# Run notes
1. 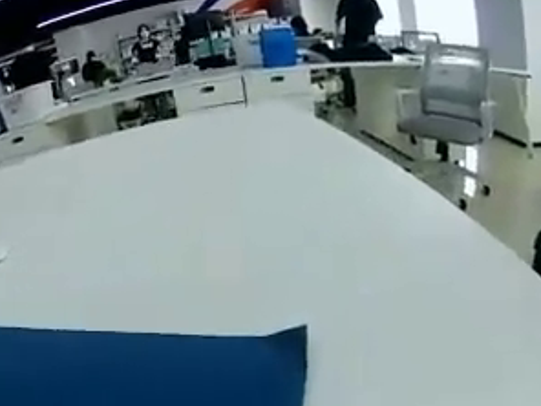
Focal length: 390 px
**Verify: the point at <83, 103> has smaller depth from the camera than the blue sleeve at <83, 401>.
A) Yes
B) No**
B)

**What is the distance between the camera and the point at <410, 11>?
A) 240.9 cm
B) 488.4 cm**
B)

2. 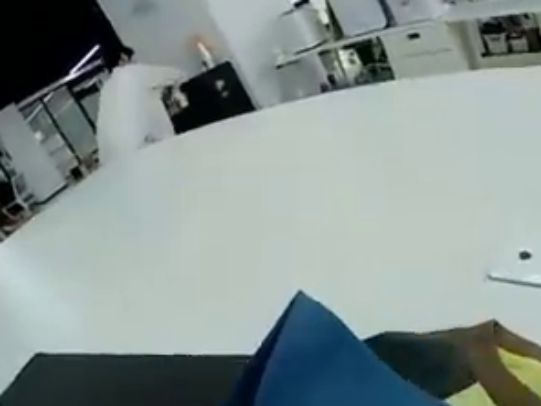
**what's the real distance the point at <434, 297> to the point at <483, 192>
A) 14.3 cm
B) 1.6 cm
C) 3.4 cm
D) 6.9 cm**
A)

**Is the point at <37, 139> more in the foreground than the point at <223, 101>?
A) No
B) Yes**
A)

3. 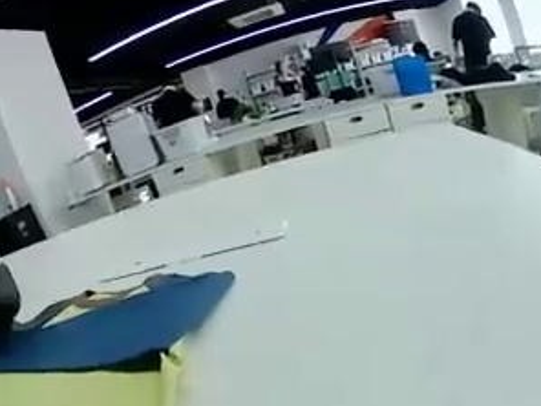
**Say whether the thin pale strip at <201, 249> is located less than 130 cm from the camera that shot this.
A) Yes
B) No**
A)

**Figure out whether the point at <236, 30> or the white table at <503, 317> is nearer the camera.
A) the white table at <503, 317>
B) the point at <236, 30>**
A)

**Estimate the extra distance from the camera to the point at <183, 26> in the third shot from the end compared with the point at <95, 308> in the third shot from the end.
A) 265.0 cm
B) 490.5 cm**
B)

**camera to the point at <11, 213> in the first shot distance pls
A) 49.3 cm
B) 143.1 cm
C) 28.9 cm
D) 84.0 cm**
A)

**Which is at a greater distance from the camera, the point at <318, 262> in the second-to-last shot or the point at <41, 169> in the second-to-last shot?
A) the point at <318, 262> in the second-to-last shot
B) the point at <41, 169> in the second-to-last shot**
B)

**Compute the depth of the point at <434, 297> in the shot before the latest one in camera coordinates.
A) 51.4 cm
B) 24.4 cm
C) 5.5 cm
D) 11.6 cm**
B)

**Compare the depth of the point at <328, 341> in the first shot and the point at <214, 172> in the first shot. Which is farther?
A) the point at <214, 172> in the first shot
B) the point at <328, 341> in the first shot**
A)

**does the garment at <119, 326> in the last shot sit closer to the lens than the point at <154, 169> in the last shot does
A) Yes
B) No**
A)

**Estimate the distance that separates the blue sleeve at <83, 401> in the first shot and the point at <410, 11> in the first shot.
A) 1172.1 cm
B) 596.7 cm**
B)

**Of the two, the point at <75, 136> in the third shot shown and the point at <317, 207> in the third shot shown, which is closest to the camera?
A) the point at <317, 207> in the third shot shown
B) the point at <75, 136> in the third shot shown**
A)

